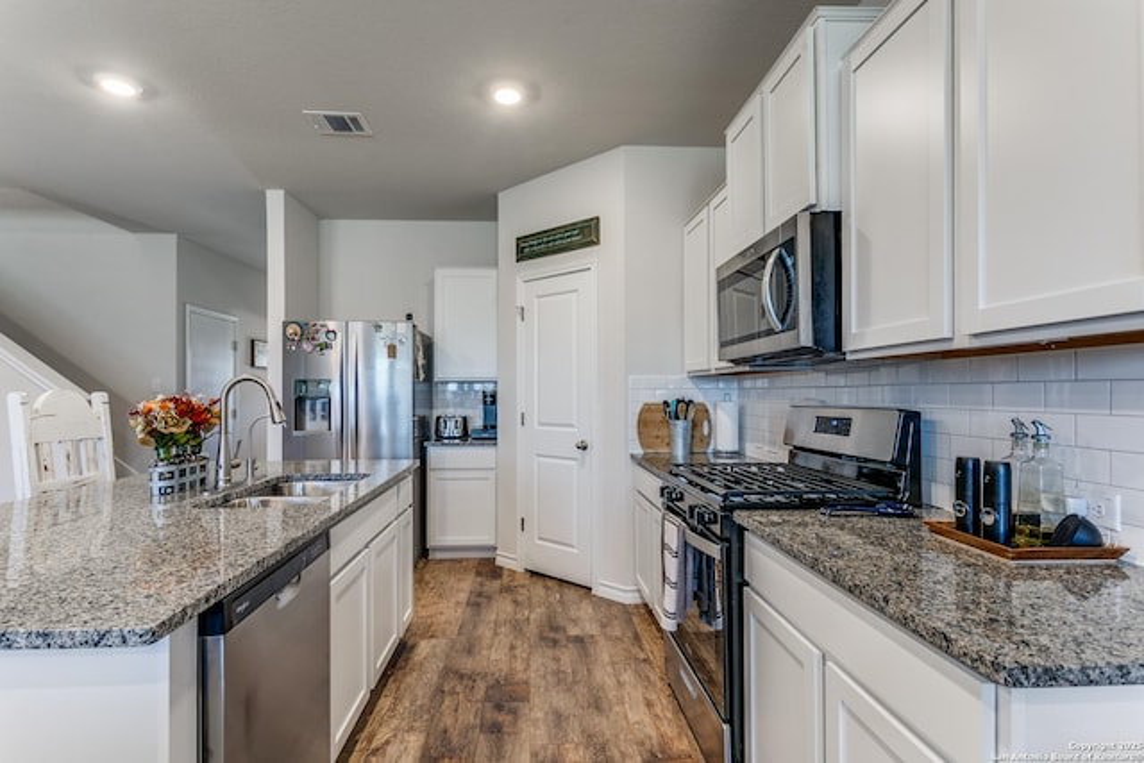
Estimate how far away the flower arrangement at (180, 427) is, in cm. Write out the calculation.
Edges: (129, 422), (219, 422)
True size ≈ 29.0 cm
Size in the image = 219 − 129 = 90 px
Focal length ≈ 600 px
Distance = focal length × true size / size in the image = 600 × 29.0 / 90 = 193.3 cm
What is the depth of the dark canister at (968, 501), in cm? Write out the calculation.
Edges: (967, 456), (967, 533)
True size ≈ 16.9 cm
Size in the image = 533 − 456 = 77 px
Distance = focal length × true size / size in the image = 600 × 16.9 / 77 = 131.7 cm
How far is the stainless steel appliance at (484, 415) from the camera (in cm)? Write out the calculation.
Edges: (484, 389), (483, 440)
True size ≈ 40.1 cm
Size in the image = √((484 − 483)² + (440 − 389)²) = 51 px
Distance = focal length × true size / size in the image = 600 × 40.1 / 51 = 471.8 cm
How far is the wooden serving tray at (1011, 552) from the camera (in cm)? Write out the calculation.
Edges: (925, 525), (1126, 554)
True size ≈ 38.7 cm
Size in the image = √((1126 − 925)² + (554 − 525)²) = 203 px
Distance = focal length × true size / size in the image = 600 × 38.7 / 203 = 114.4 cm
